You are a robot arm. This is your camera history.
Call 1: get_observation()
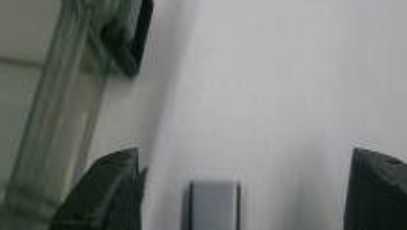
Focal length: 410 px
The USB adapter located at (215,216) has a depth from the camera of one hundred ten millimetres.
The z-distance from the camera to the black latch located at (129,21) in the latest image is one hundred ten millimetres.
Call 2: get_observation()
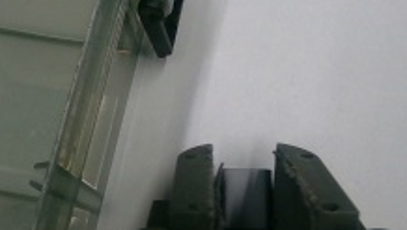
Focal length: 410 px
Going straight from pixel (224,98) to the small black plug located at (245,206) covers forty-two millimetres.
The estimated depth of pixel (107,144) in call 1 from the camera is one hundred twenty-seven millimetres.
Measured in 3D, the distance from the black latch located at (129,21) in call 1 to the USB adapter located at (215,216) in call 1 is fifty-seven millimetres.
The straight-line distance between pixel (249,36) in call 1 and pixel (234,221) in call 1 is sixty-three millimetres.
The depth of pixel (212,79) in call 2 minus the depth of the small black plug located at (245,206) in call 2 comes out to thirty-six millimetres.
